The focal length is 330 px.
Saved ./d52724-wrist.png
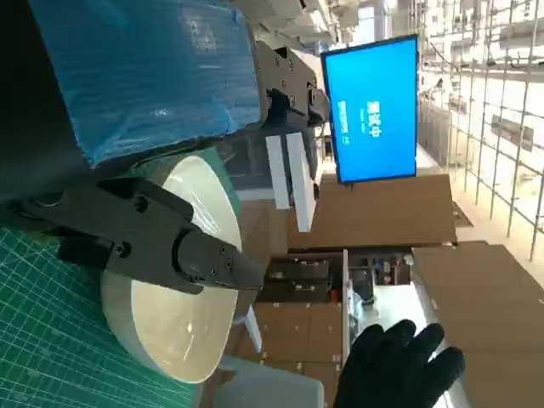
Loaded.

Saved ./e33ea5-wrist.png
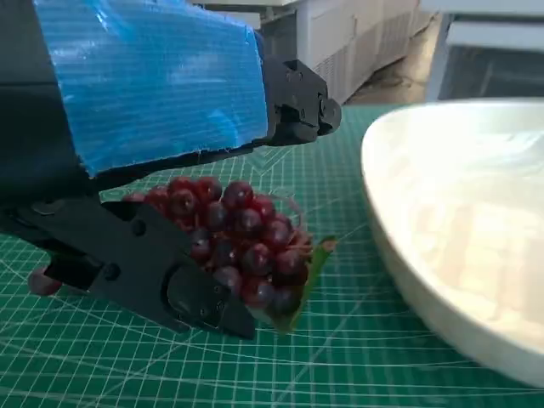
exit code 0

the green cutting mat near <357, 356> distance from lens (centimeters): 18
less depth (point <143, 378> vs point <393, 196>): point <143, 378>
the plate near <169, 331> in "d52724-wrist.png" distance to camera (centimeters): 39
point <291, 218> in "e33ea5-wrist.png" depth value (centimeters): 27
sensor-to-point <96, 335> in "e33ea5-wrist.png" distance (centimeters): 19
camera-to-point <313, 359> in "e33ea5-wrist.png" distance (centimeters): 18
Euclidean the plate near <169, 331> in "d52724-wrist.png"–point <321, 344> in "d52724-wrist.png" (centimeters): 200
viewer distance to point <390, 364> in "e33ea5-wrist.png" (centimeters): 17
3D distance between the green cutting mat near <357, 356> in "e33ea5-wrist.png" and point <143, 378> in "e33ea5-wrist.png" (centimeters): 11
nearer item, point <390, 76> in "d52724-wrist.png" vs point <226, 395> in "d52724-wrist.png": point <226, 395> in "d52724-wrist.png"
